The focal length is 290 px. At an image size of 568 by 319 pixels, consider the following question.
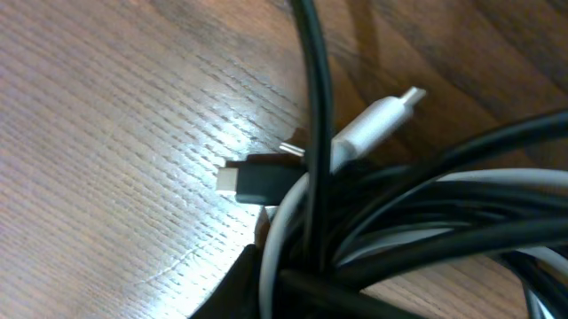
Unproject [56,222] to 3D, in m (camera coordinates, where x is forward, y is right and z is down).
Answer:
(0.109, -0.088, 0.024)

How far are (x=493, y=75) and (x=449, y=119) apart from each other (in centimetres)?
1.4

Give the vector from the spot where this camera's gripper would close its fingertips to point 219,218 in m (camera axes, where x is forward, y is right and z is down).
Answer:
(0.001, -0.021, -0.014)

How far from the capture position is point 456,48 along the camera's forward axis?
69 mm

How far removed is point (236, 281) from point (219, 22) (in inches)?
2.60

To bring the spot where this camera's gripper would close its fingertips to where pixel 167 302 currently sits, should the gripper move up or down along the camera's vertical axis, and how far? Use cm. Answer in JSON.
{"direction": "down", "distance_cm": 2.3}

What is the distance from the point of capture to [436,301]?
3.69 inches

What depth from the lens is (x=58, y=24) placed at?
8.3 cm

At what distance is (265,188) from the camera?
3.41 inches

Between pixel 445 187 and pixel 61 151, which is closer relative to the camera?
pixel 445 187

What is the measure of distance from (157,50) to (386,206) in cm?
7.5

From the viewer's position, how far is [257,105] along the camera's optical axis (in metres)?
0.082

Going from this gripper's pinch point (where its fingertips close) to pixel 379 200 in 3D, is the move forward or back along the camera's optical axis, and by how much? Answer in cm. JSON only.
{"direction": "back", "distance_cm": 2.2}

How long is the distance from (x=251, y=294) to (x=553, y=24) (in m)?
0.091

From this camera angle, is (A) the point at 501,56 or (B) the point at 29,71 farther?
(B) the point at 29,71

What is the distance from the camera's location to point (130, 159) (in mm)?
94

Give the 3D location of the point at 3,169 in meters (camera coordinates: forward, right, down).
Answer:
(0.104, -0.103, 0.004)

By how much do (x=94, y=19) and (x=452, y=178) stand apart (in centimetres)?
10.6

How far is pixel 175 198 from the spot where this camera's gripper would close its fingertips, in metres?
0.042

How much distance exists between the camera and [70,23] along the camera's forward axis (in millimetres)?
82

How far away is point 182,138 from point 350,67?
5.4cm

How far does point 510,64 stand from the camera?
68mm

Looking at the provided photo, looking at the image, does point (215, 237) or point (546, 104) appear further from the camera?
point (215, 237)

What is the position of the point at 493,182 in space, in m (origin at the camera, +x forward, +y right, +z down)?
(0.071, 0.052, 0.006)

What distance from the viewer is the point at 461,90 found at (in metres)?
0.072
